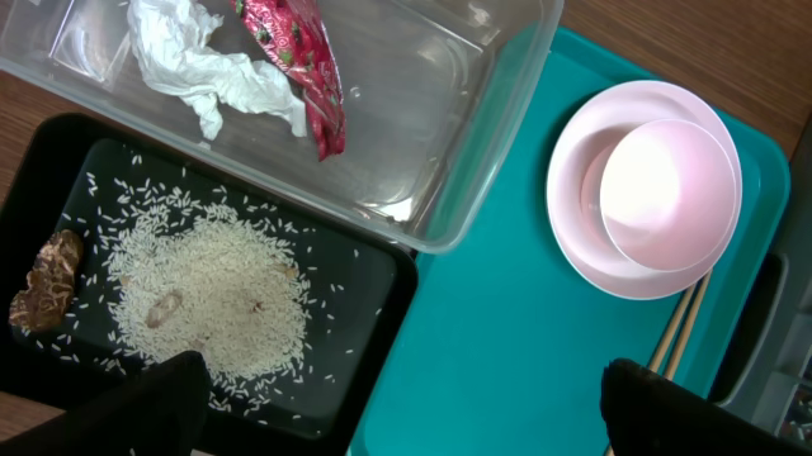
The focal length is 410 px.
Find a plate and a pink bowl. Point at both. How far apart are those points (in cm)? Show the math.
Plate: pixel (641, 101), depth ~ 35.1 cm
Pink bowl: pixel (669, 179), depth ~ 36.2 cm
Difference in the image plane ~ 7.2 cm
Depth difference = 36.2 - 35.1 = 1.1 cm
Total distance = sqrt(difference in the image plane**2 + depth difference**2) = sqrt(7.2**2 + 1.1**2) = 7.3 cm
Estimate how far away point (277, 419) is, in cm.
33.1
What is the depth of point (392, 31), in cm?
32.8
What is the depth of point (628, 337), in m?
0.375
